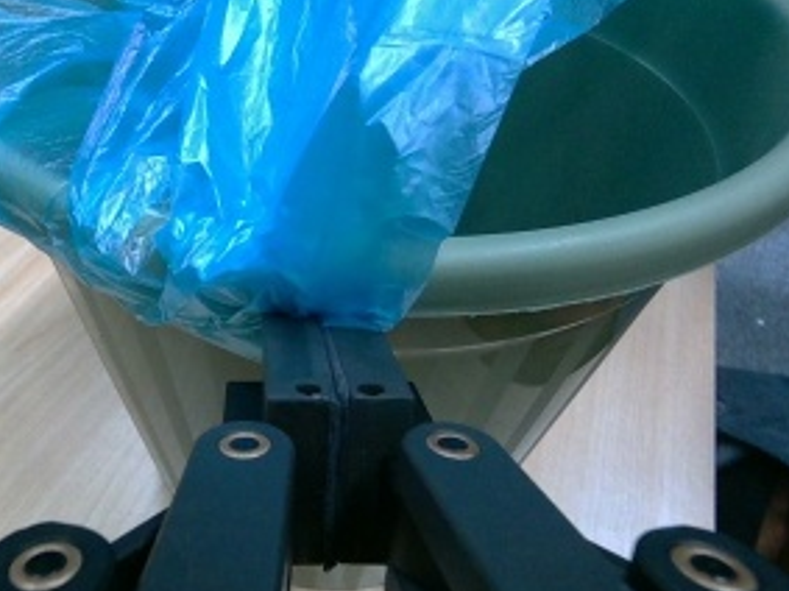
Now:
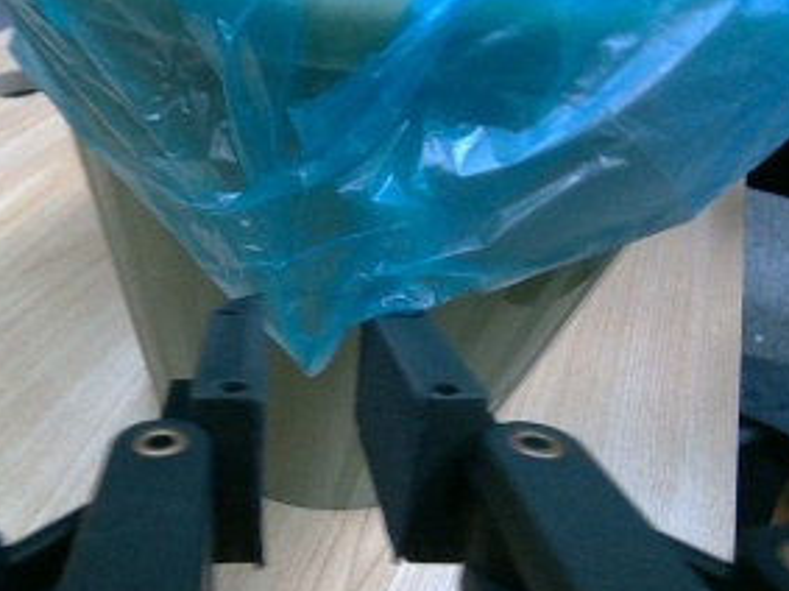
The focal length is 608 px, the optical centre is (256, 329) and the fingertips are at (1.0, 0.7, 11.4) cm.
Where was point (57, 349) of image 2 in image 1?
[53, 425]
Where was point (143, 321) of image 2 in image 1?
[127, 398]
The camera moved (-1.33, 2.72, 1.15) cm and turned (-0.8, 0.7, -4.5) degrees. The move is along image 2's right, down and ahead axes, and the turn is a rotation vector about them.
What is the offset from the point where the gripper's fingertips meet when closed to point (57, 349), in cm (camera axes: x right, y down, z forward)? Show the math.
In image 1: (53, 425)
Lens distortion: small
With the camera's turn undone = (53, 425) rotated by (0.8, -0.7, 4.5) degrees = (39, 400)
Shift in y = 400 - 349 = 51 px
Pixels from centre = 400 - 329 = 71 px
Depth = (focal length · move down - pixels from centre · move ahead) / shift = (608 · 2.72 - 71 · 1.15) / 51 = (1653.76 - 81.65) / 51 = 1572.11 / 51 = 30.8 cm
Right of the camera = (x - centre x) · depth / focal length = (57 - 256) · 30.8 / 608 = -10.1 cm
Down from the camera = (y - centre y) · depth / focal length = (349 - 329) · 30.8 / 608 = 1.0 cm
From the fingertips = (right, down, depth) - fingertips = (-10.1, 1.0, 30.8) - (1.0, 0.7, 11.4) = (-11.1, 0.3, 19.4) cm
Would closing now pinch that exact spot? no
